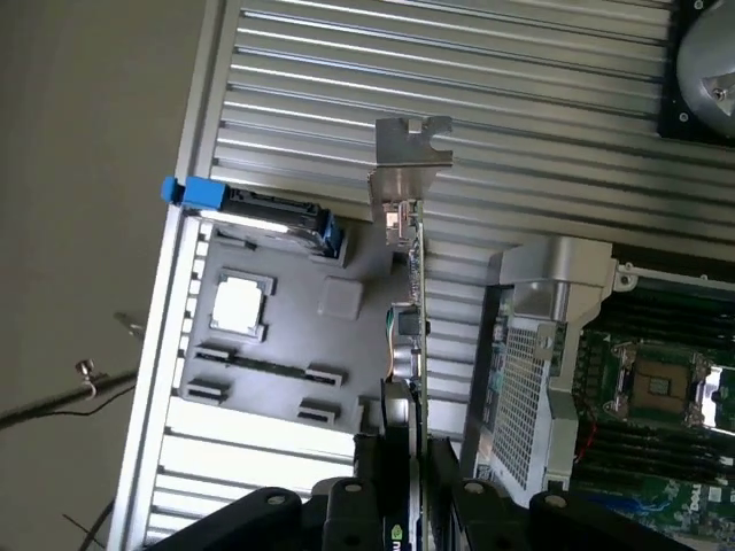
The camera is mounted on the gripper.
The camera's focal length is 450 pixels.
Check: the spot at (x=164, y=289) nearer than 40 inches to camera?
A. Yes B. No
A.
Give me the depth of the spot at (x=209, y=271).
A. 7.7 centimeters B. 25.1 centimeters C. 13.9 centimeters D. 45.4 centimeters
D.
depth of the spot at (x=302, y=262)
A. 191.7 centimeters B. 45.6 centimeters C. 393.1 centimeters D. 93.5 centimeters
B.
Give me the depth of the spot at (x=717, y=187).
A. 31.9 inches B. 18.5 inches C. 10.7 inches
B.
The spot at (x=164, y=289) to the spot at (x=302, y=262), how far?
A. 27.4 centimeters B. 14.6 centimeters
B.
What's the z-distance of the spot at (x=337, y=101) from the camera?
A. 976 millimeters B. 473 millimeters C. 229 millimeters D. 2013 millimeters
B.
